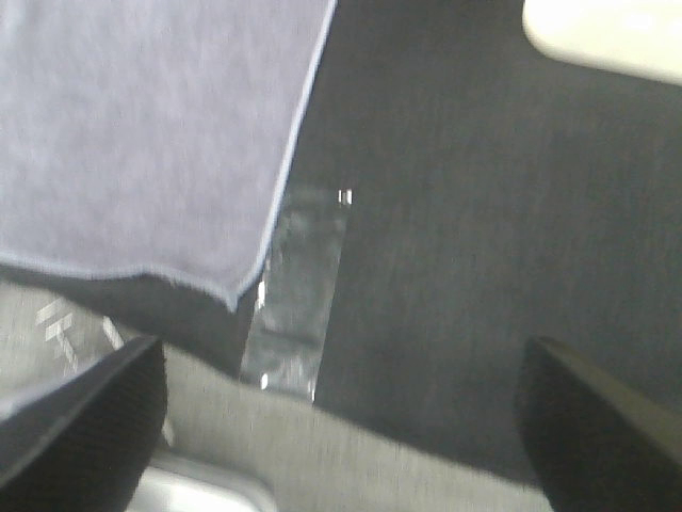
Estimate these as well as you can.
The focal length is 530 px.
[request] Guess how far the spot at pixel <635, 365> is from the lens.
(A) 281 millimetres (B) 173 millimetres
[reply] A
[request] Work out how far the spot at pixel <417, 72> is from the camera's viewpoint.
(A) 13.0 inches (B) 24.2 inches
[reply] A
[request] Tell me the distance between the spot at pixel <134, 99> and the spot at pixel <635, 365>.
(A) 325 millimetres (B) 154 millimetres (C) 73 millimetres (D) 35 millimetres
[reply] A
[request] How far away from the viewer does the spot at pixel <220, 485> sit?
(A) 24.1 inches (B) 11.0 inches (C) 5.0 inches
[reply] B
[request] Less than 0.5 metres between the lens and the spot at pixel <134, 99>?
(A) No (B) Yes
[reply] B
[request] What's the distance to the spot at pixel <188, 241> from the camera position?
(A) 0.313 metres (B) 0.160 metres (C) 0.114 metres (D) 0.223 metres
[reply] A
